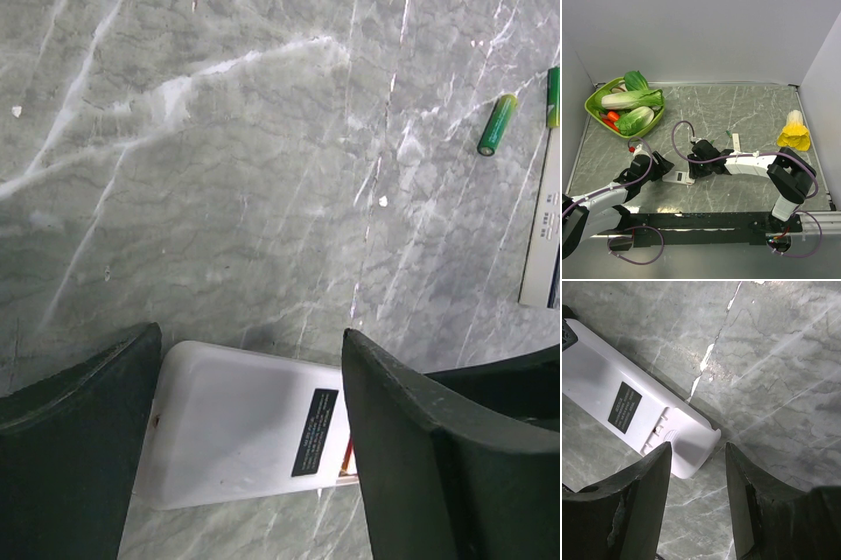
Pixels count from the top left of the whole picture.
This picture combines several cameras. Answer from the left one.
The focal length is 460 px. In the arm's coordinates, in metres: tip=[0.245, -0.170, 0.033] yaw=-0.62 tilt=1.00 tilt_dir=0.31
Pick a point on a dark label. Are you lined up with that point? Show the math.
Dark label: at (315, 432)
Spot straight below the gripper: (206, 323)
Error right in the picture ≈ 0.043 m
Error up in the picture ≈ -0.049 m
Picture right, in the arm's axes = (cos(yaw), sin(yaw)) = (cos(-0.62), sin(-0.62)) = (0.814, -0.581)
Picture up, in the arm's axes = (-sin(yaw), cos(yaw)) = (0.581, 0.814)
Move = error right × picture right + error up × picture up = 0.043 × (0.814, -0.581) + (-0.049) × (0.581, 0.814) = (0.007, -0.065) m
Goal = tip + move = (0.245, -0.170) + (0.007, -0.065) = (0.252, -0.235) m
Distance to move = √(0.007² + (-0.065)²) = 0.065 m
Lined up (within 0.02 m)? 0.065 ≥ 0.02, so no
